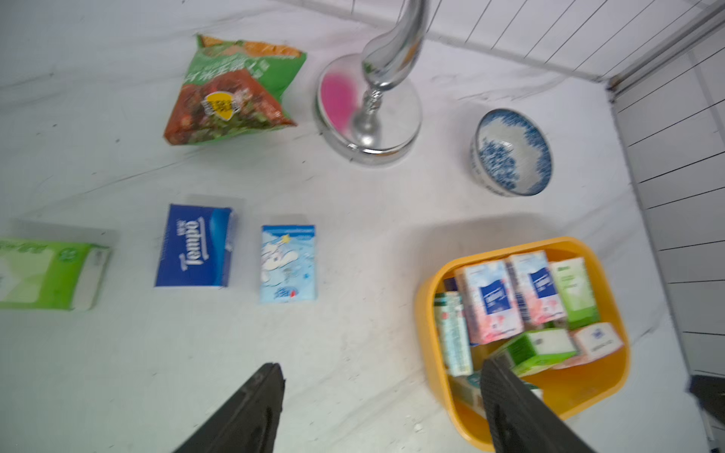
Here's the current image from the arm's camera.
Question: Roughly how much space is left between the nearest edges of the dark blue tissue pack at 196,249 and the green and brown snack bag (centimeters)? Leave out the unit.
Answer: 6.2

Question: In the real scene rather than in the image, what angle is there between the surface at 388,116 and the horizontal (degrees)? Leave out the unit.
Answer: 1

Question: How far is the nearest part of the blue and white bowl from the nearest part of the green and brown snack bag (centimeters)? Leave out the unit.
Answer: 21.8

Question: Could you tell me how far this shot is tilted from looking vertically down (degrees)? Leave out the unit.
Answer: 20

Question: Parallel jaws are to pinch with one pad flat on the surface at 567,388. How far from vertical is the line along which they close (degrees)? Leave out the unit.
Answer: 79

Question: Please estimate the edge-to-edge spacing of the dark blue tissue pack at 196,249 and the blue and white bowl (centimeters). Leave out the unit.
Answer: 28.4

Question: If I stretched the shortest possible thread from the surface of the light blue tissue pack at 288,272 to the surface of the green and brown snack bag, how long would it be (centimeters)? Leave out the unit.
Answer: 9.0

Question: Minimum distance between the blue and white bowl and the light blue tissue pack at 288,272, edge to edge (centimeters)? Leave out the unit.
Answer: 21.4

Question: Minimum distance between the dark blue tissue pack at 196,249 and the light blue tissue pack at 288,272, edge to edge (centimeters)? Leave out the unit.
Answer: 2.9

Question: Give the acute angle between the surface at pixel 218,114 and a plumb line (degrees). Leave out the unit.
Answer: 45

